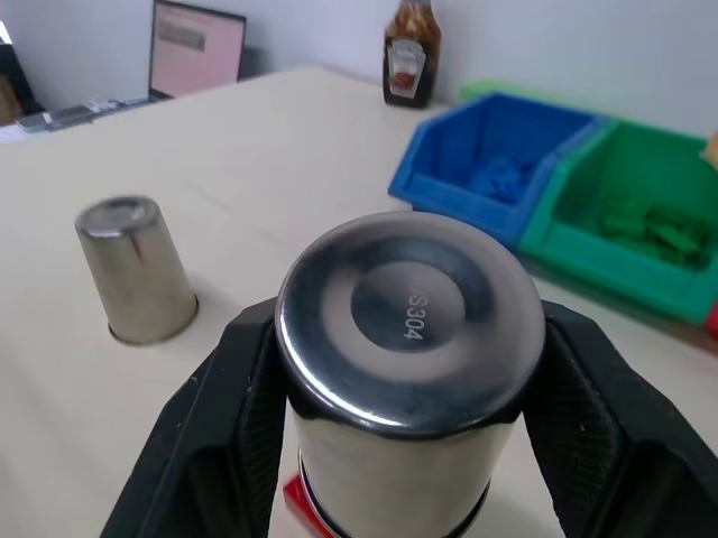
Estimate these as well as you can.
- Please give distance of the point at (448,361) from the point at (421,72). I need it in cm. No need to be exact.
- It's about 63 cm.
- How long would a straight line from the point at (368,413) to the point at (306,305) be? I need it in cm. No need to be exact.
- It comes to 2 cm.
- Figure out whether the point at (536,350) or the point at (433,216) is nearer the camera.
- It's the point at (536,350).
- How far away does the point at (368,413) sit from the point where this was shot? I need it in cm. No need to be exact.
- It's 7 cm away.
